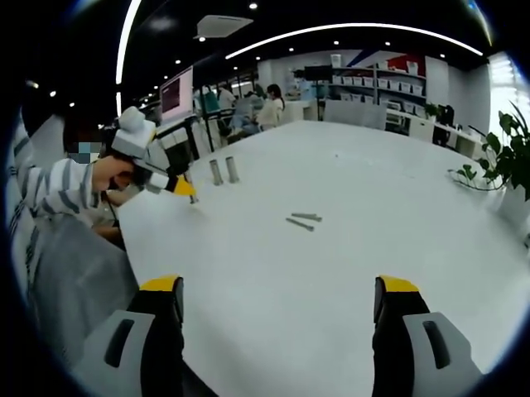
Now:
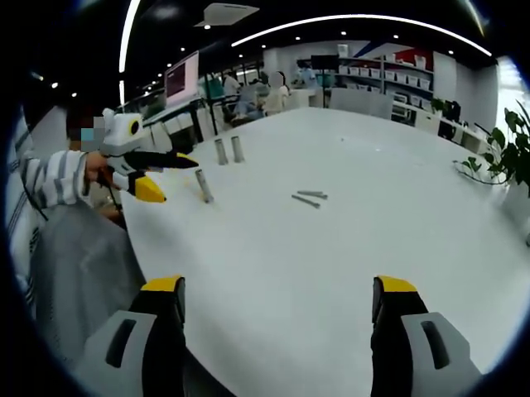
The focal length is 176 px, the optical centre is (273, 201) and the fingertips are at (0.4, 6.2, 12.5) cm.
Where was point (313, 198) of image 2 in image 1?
[307, 221]
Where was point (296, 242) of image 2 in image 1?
[290, 266]
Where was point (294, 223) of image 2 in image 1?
[288, 246]
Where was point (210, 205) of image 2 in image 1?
[206, 225]
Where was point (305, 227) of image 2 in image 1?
[299, 249]
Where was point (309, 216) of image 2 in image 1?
[303, 238]
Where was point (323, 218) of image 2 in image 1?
[317, 239]
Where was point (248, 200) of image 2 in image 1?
[243, 222]
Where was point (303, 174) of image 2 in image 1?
[297, 193]
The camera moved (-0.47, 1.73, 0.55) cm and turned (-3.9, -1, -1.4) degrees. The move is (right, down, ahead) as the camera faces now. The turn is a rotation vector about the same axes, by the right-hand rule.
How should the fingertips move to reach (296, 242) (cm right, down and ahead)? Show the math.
Same point in image 1: (290, 266)
Lens distortion: too large to triangulate
Depth by eye ≈ 22.0 cm
Right of the camera = (x - centre x) × depth / focal length = (296 - 273) × 22.0 / 176 = 2.9 cm
Down from the camera = (y - centre y) × depth / focal length = (242 - 201) × 22.0 / 176 = 5.1 cm
From the fingertips = (right, down, depth) - fingertips = (2.9, 5.1, 22.0) - (0.4, 6.2, 12.5) = (2.5, -1.1, 9.5) cm
Between the fingers? no
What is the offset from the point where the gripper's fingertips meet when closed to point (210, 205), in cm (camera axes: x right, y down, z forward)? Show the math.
Same point in image 1: (206, 225)
Lens distortion: small
Corrected for the turn = (206, 225) rotated by (3.9, 1, 1.4) degrees = (210, 211)
Disparity in y = 211 - 205 = 6 px, too small to triangulate
Depth by eye ≈ 30.0 cm
Right of the camera ≈ -11.3 cm
Down from the camera ≈ 0.6 cm
From the fingertips = (right, down, depth) - fingertips = (-11.3, 0.6, 30.0) - (0.4, 6.2, 12.5) = (-11.7, -5.6, 17.5) cm
Between the fingers? no
